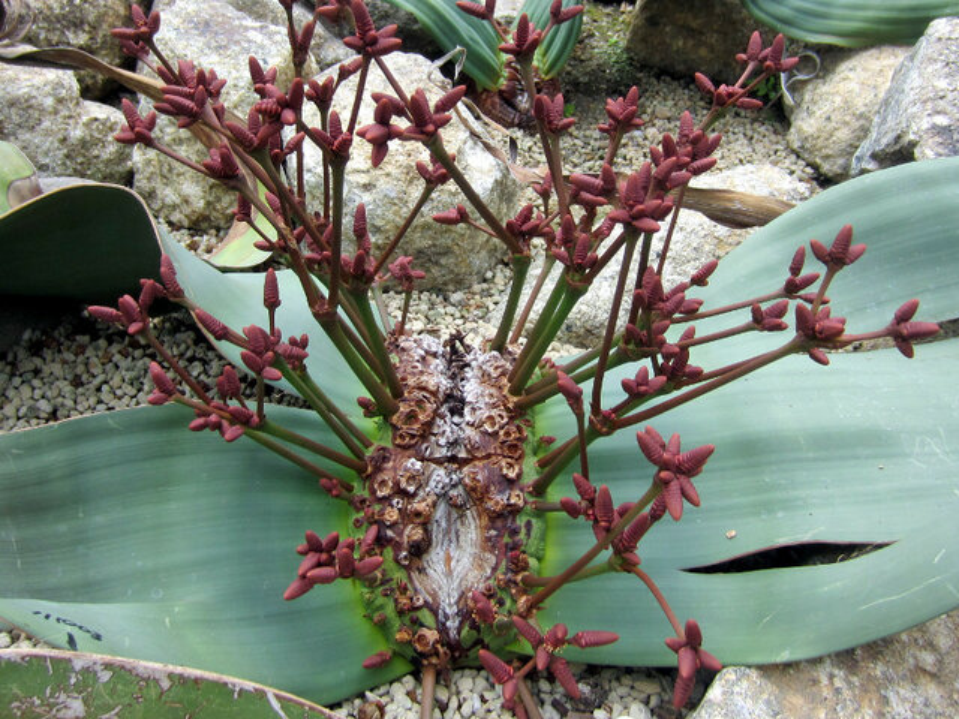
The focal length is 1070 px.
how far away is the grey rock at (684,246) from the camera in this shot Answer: 76.3 cm.
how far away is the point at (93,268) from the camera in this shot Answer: 60.3 cm.
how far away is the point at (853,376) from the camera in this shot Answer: 57.5 cm.
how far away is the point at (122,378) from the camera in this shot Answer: 68.3 cm.
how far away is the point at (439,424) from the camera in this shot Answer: 58.7 cm.
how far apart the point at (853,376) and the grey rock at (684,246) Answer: 21.5 cm.
